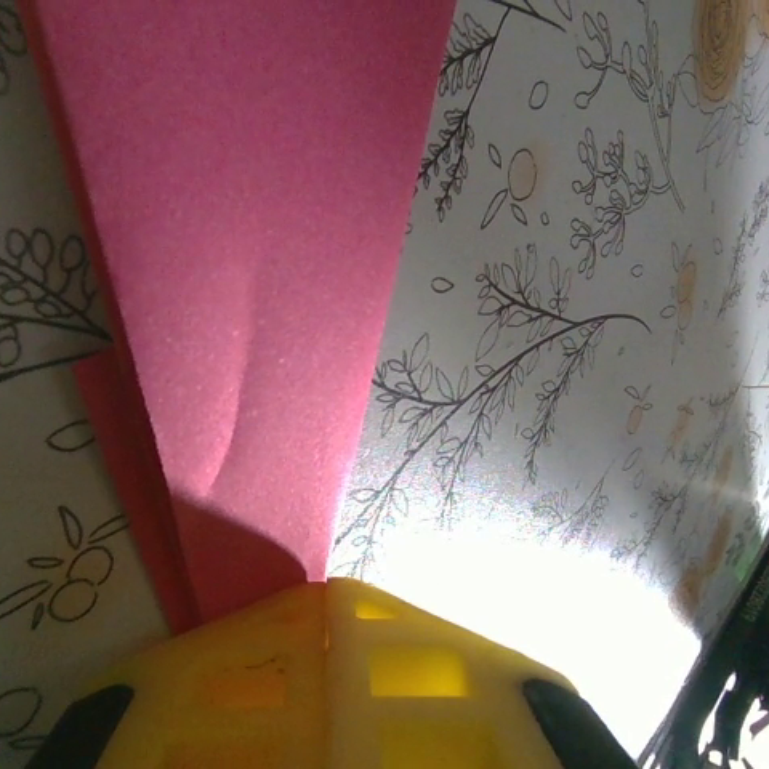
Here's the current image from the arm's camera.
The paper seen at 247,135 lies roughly 67 mm from the fingertips.
